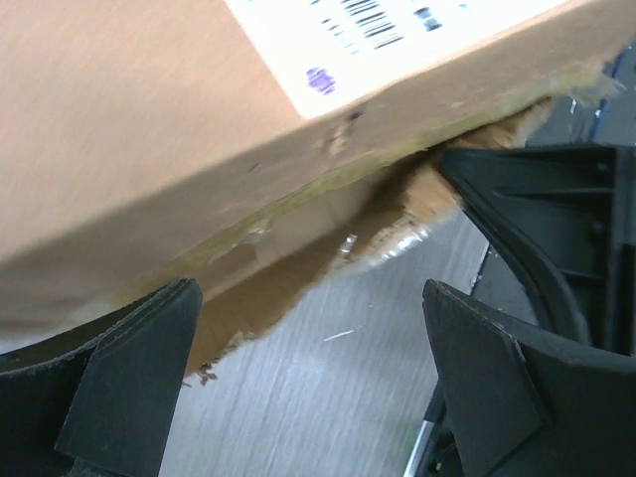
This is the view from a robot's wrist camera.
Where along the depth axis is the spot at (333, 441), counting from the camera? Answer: 317 mm
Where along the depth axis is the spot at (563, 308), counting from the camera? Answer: 161 mm
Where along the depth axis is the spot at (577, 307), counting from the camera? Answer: 157 mm
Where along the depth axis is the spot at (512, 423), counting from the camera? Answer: 84 mm
